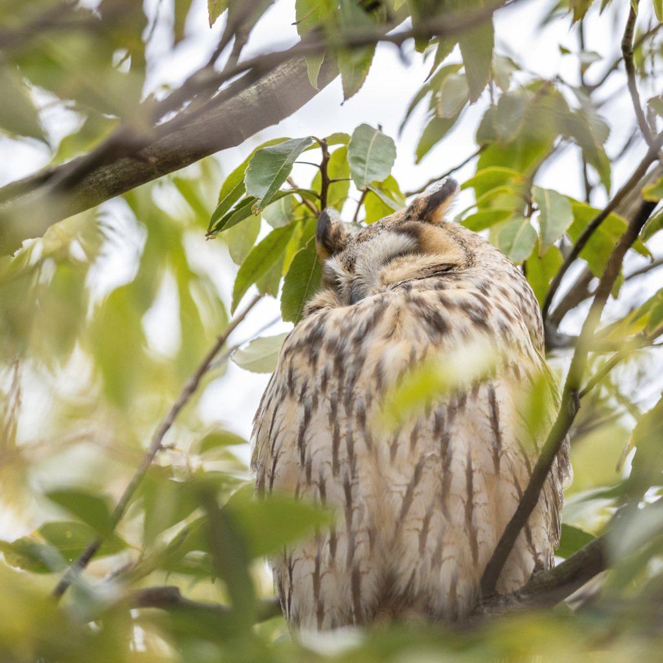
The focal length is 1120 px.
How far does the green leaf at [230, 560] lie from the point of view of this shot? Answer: ~506 mm.
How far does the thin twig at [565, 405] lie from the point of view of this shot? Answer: ~632 mm.
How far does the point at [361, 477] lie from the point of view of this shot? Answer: ~882 mm.
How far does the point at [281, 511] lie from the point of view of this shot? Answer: ~514 mm.
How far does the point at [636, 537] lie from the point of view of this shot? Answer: ~540 mm.
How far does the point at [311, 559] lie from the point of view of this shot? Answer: ~914 mm.
